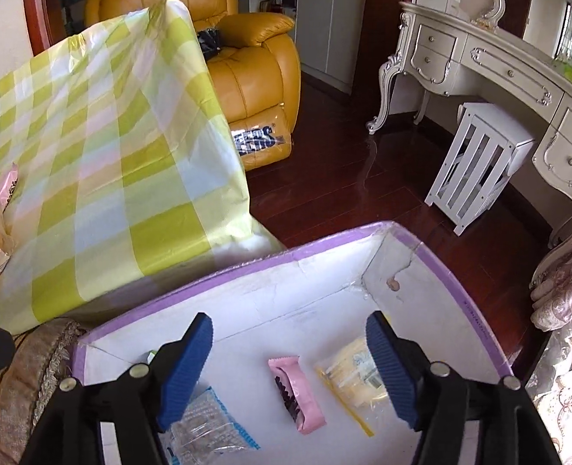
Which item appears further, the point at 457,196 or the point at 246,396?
the point at 457,196

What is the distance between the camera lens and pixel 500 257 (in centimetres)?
90.9

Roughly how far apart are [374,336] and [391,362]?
0.065ft

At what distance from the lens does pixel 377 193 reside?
1109 millimetres

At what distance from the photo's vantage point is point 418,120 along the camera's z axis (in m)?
1.496

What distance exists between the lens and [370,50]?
46.86 inches

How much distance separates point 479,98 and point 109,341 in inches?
63.93

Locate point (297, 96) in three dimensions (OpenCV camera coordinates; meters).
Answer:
(0.046, -0.569, 1.020)

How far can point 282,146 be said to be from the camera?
3.381ft

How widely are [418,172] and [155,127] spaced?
127.7cm

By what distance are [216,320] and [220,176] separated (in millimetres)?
131

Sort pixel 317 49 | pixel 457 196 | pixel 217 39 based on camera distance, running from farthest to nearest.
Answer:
pixel 317 49 → pixel 217 39 → pixel 457 196

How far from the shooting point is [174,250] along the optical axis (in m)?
0.184

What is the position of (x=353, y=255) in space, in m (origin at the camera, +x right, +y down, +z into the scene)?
(0.064, 0.021, 0.248)

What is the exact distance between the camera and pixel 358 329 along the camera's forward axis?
28.0 cm

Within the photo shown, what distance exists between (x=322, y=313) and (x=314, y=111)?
154.7cm

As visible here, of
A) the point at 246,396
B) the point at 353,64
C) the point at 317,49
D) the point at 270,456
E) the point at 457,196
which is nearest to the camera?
the point at 270,456

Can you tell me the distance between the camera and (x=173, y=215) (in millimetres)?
198

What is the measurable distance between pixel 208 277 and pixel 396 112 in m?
1.641

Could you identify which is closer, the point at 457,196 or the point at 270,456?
the point at 270,456

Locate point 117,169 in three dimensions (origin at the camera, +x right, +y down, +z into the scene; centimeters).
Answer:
(-17.5, -6.8, 23.6)

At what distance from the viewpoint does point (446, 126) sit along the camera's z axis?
1.364 meters

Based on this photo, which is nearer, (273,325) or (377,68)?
(273,325)
